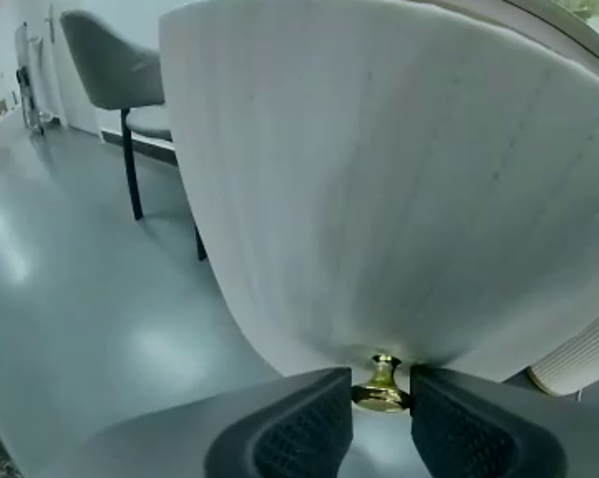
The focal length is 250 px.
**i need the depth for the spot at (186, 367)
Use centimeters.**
69.7

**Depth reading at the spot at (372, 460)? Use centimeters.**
48.1

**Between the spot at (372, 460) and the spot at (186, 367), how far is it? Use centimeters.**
56.3

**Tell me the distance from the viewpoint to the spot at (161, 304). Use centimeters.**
84.5

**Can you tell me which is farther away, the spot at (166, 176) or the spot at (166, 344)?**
spot at (166, 176)

